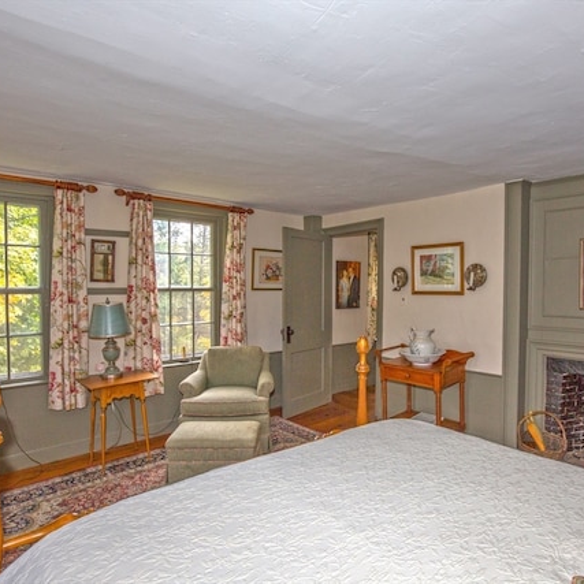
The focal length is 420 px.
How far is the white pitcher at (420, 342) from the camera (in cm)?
381.2
